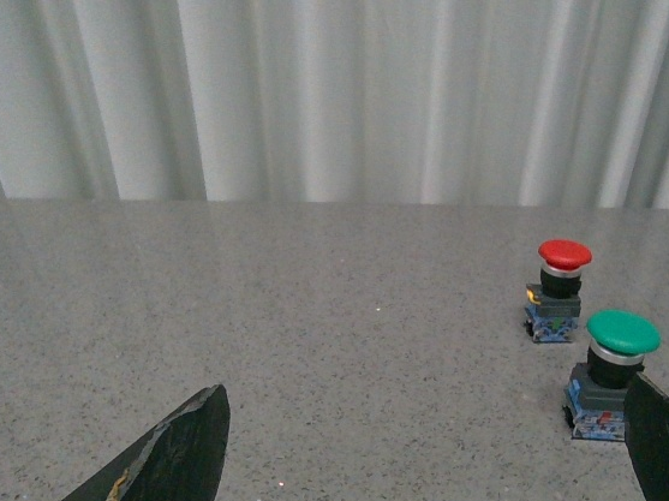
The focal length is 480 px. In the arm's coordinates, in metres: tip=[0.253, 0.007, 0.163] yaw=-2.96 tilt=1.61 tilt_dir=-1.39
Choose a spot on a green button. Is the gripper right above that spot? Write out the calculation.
Green button: pixel (609, 379)
Spot straight below the gripper: below the image
Gap right in the image ≈ 0.128 m
Gap up in the image ≈ 0.140 m
Image right, in the arm's axes = (cos(yaw), sin(yaw)) = (cos(-2.96), sin(-2.96)) = (-0.984, -0.181)
Image up, in the arm's axes = (-sin(yaw), cos(yaw)) = (0.181, -0.984)
Move = gap right × image right + gap up × image up = 0.128 × (-0.984, -0.181) + 0.140 × (0.181, -0.984) = (-0.101, -0.161) m
New position = tip + move = (0.253, 0.007) + (-0.101, -0.161) = (0.152, -0.154) m
Distance to move = √((-0.101)² + (-0.161)²) = 0.190 m
Lined up (within 0.02 m)? 0.190 ≥ 0.02, so no
